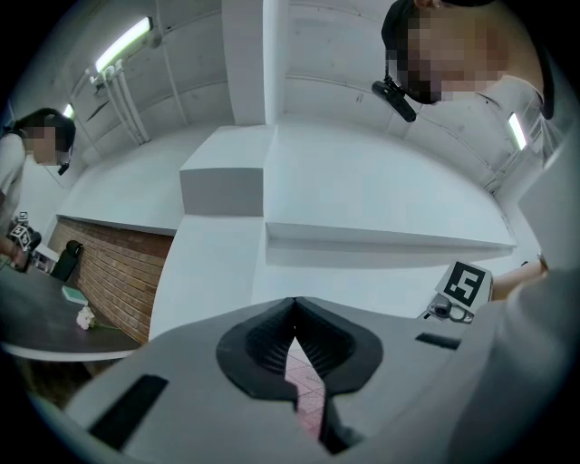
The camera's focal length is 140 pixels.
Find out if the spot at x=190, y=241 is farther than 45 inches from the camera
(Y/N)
N
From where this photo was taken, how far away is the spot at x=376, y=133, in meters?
Depth: 1.337 meters.
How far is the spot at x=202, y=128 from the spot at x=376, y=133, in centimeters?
I'd say 215.4 centimeters.
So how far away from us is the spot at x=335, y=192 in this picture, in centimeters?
About 72.3 centimeters.
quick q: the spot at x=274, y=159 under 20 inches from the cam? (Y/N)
N
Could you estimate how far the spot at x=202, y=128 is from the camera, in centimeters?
128.1 centimeters from the camera.
